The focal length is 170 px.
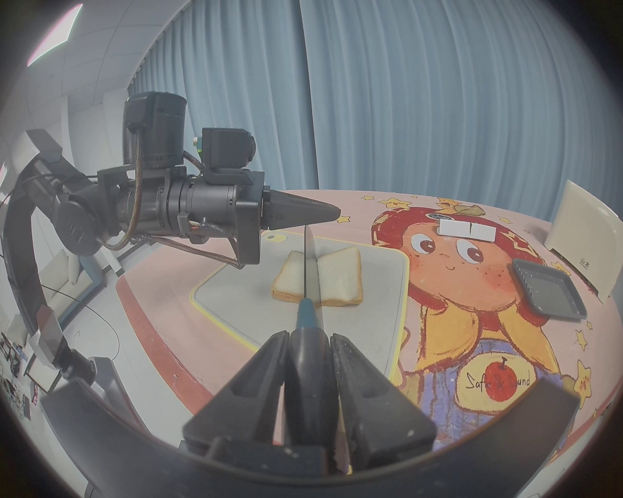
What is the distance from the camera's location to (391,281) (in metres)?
0.186

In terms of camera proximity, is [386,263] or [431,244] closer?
[386,263]

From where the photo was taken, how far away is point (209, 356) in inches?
5.15

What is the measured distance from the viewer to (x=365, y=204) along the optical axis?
408 millimetres

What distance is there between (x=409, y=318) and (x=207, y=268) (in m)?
0.292

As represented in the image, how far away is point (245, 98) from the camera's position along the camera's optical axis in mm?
879

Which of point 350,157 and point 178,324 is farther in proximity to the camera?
point 350,157

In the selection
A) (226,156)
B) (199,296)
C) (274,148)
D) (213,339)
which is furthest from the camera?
(274,148)

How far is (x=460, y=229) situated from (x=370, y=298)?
0.229m

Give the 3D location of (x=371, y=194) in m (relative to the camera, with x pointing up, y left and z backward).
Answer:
(0.157, -0.179, -0.471)

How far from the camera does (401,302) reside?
159 mm

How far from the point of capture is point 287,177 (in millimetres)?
1090

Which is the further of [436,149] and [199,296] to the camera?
[436,149]

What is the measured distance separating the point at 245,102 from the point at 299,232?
1231 millimetres

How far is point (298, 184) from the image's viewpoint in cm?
108.3

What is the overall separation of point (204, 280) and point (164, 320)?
0.265 ft

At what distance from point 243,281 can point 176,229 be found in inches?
4.66

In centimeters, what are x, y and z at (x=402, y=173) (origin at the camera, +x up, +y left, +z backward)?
(41.7, -51.4, -83.5)

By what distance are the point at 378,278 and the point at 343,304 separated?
58 millimetres

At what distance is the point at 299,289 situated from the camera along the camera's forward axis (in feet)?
0.591

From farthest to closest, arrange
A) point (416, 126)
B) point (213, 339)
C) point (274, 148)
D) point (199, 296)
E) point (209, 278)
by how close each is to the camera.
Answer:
point (274, 148), point (416, 126), point (209, 278), point (199, 296), point (213, 339)

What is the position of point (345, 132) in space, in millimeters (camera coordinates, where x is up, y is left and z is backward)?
(638, -188, -811)

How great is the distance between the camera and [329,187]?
99.6 cm
